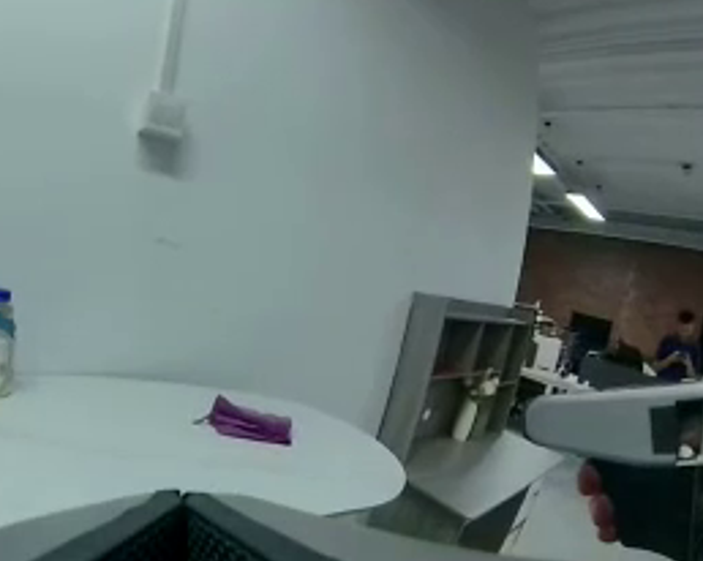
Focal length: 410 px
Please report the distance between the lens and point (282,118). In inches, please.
41.4 in.

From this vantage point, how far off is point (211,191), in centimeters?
92.2 cm.

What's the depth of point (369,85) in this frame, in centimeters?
129.1 cm.

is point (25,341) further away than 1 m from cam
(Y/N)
N.

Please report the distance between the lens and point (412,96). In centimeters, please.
146.9 cm.

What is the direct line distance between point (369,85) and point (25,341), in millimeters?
1217 mm.

